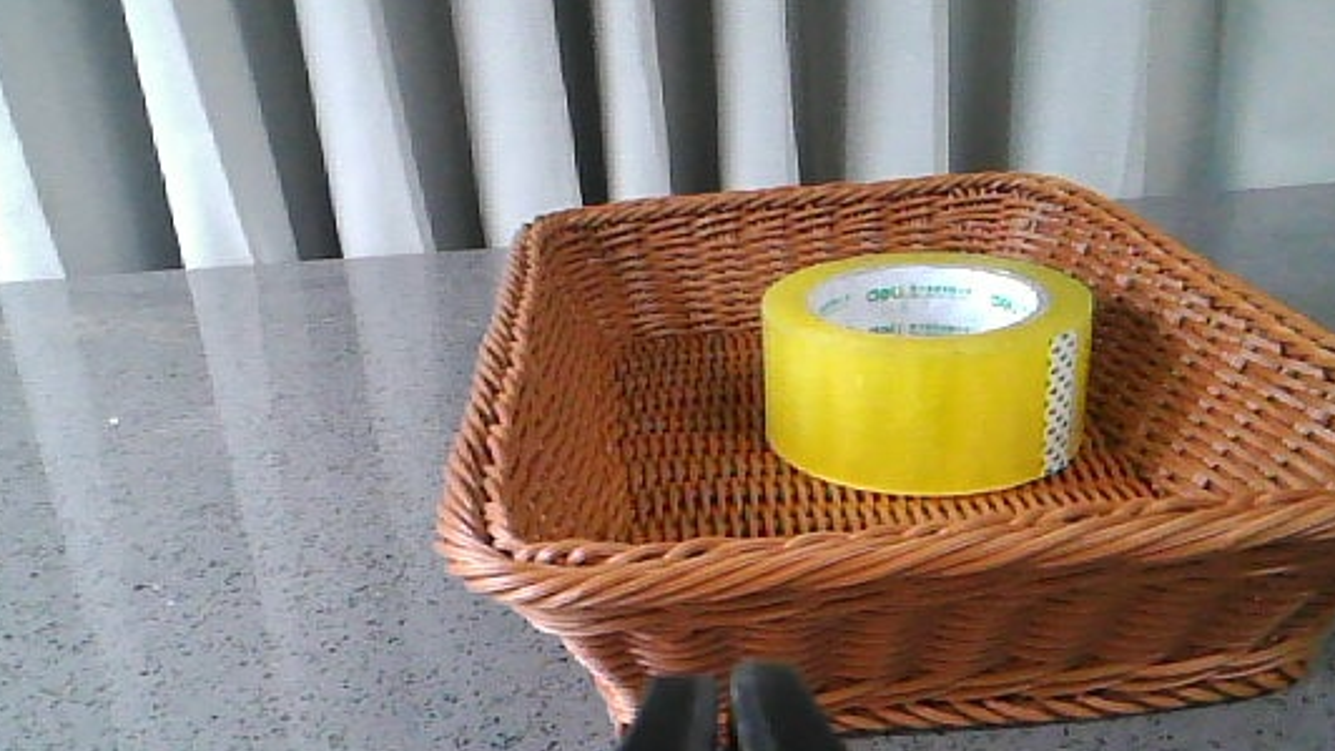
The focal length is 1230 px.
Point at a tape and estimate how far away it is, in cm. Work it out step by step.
Pixel: (927, 372)
Edge pixels: (764, 375), (1087, 375)
Span in the image = 1087 − 764 = 323 px
Actual span ≈ 10.8 cm
Depth = focal length × actual span ÷ span in the image = 1230 × 10.8 ÷ 323 = 41.1 cm
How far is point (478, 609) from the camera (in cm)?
37.3
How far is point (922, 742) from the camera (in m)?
0.304
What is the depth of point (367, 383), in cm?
55.6
